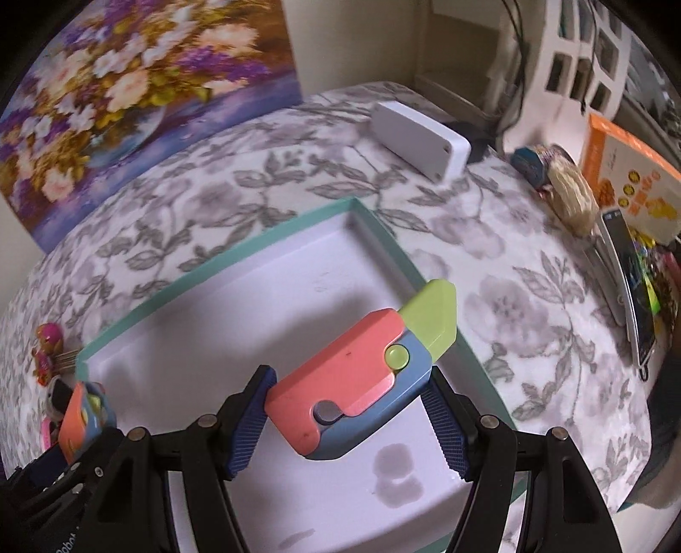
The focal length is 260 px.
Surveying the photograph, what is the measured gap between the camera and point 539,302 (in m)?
0.171

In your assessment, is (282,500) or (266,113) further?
(266,113)

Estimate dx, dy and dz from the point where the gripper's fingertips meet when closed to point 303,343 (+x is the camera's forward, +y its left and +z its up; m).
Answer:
(0.038, 0.028, 0.008)

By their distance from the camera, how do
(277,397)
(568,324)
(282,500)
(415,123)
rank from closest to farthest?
1. (277,397)
2. (282,500)
3. (568,324)
4. (415,123)

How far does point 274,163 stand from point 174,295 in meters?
0.173

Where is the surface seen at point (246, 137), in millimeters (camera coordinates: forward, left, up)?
(282, 132, 215)

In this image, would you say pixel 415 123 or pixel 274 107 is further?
pixel 274 107

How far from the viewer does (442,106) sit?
35.6 cm

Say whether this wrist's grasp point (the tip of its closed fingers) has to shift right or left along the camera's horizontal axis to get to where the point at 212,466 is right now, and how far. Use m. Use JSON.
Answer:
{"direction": "left", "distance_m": 0.036}

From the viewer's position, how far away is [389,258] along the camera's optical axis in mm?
177

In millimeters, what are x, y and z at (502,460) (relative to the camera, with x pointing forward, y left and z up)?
(52, -43, -44)

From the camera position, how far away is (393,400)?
96 mm

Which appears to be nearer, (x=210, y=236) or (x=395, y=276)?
(x=395, y=276)

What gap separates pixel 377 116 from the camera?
0.234 metres

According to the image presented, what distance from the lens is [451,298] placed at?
0.385 ft

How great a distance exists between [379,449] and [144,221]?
1.077 ft

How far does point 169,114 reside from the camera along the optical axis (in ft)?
0.786

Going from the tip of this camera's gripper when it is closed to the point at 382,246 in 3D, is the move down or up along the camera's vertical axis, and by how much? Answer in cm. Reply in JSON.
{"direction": "up", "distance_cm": 7.3}

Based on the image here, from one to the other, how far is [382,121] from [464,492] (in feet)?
1.104

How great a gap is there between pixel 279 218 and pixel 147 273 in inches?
5.70

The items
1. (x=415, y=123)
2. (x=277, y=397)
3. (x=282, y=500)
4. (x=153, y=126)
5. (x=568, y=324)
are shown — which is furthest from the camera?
(x=153, y=126)

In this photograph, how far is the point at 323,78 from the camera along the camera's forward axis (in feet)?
1.069

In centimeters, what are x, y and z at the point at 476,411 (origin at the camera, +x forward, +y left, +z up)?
(7.5, -4.4, -3.8)

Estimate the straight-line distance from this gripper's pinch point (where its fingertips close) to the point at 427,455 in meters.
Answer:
0.077

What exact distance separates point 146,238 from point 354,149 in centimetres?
25.1

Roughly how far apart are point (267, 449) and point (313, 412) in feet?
0.249

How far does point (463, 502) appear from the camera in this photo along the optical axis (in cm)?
11.7
